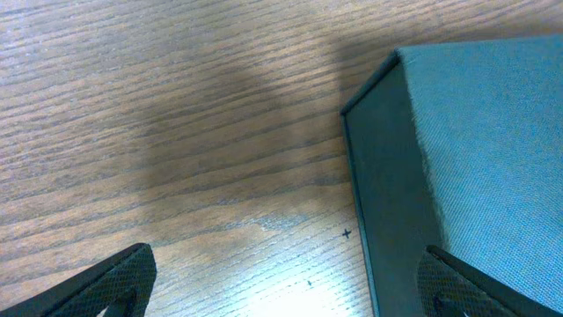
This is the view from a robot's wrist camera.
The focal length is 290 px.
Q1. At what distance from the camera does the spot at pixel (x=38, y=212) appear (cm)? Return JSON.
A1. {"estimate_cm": 16}

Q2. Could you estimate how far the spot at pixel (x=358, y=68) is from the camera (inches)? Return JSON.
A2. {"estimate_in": 8}

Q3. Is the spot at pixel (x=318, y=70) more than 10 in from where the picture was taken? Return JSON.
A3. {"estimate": false}

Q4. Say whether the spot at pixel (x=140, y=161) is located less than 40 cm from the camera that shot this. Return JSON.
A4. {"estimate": true}

